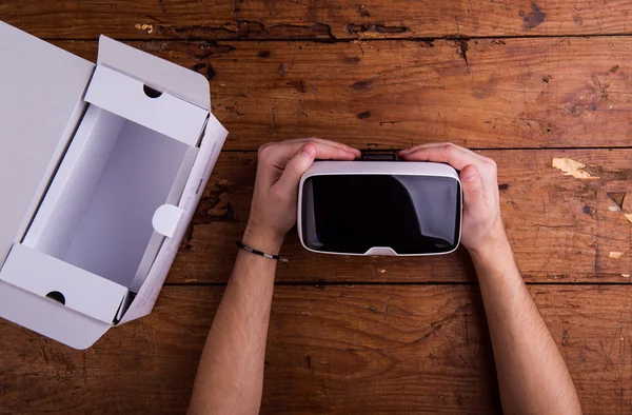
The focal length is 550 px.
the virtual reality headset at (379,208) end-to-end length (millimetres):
183
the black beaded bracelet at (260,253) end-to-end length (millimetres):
68
